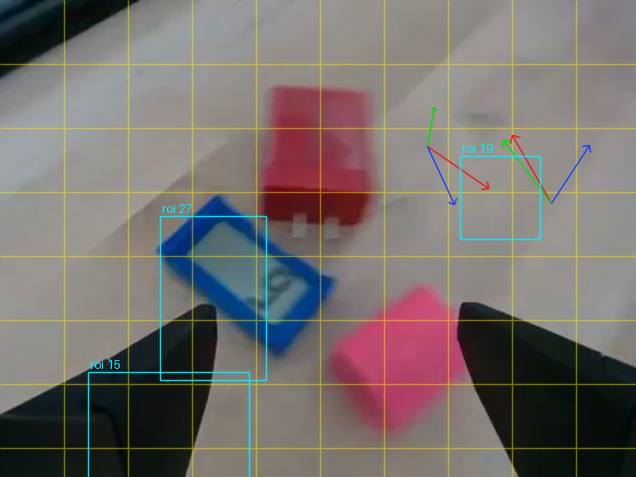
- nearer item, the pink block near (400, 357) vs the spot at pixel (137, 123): the pink block near (400, 357)
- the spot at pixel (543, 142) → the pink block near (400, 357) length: 155 millimetres
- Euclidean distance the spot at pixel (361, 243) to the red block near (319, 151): 44 millimetres
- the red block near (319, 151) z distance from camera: 177 millimetres
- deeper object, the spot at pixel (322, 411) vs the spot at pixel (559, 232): the spot at pixel (559, 232)
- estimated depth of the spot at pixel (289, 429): 153 millimetres
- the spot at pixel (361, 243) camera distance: 191 millimetres
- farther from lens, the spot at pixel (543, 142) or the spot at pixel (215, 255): the spot at pixel (543, 142)
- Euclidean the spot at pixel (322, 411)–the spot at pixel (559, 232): 137 millimetres
